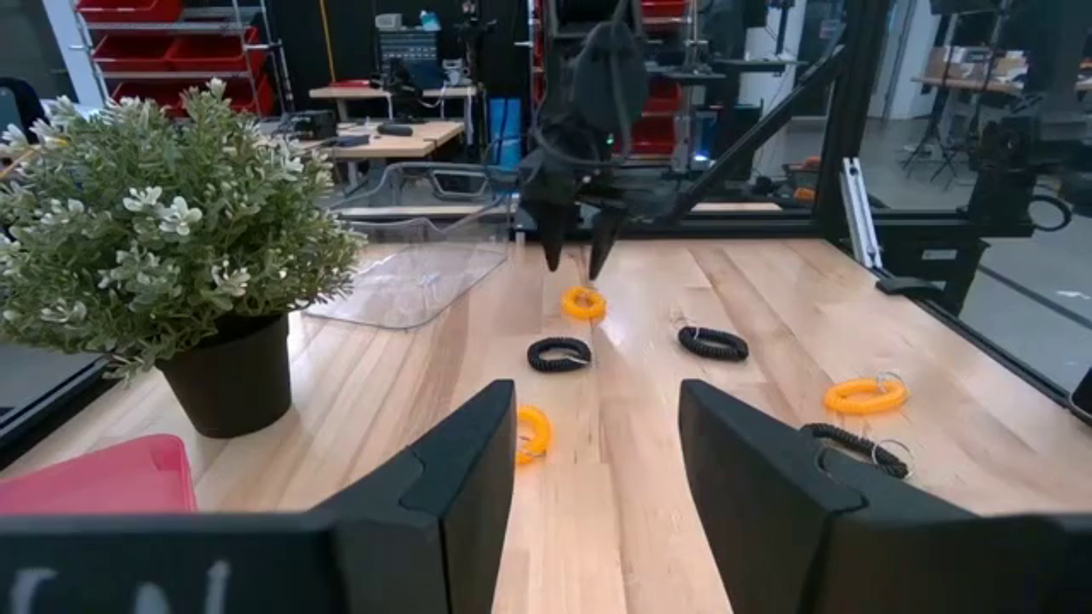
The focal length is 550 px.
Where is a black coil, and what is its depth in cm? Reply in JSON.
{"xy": [567, 343], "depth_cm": 48.7}
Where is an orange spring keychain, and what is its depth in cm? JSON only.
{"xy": [889, 393], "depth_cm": 41.4}
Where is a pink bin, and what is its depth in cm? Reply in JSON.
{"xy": [127, 478], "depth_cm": 27.3}
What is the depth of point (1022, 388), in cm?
43.4
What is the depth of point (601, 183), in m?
0.510
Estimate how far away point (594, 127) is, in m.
0.446
